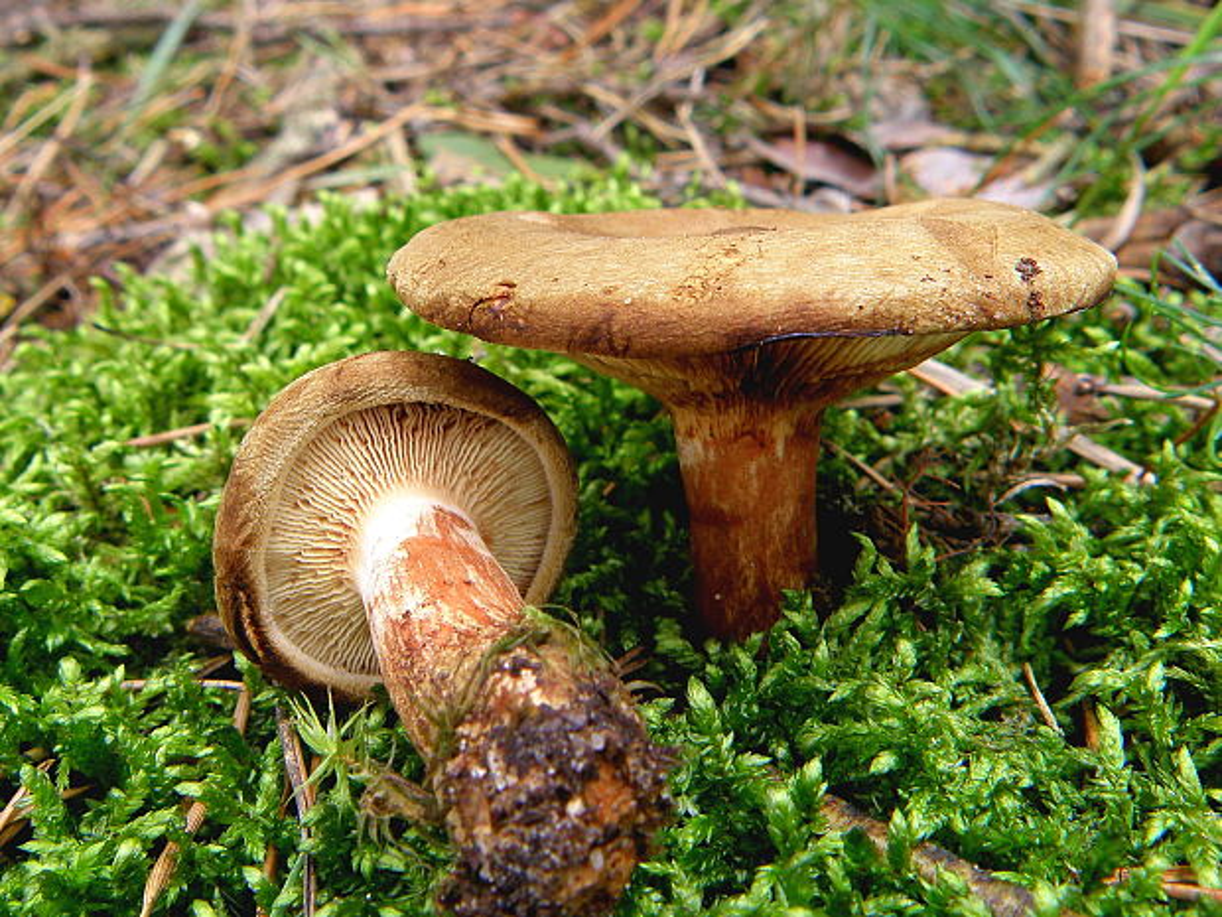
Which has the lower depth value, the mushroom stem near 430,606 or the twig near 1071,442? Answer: mushroom stem
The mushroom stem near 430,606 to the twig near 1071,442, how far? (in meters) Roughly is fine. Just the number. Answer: 0.10
